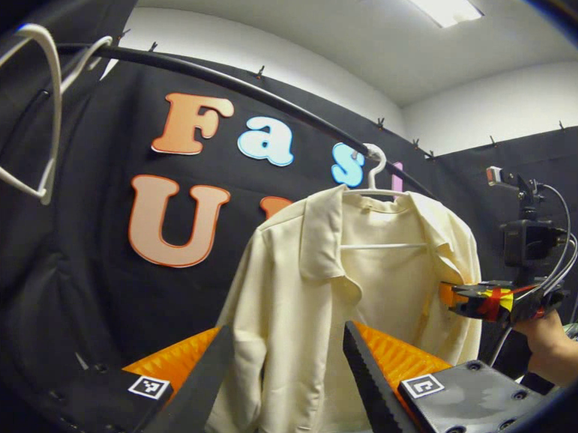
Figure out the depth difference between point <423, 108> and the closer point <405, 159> 0.70m
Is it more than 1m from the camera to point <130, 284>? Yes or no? no
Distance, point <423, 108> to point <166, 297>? 2.55m
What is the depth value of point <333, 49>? 1.48m
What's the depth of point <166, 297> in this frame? 0.63m
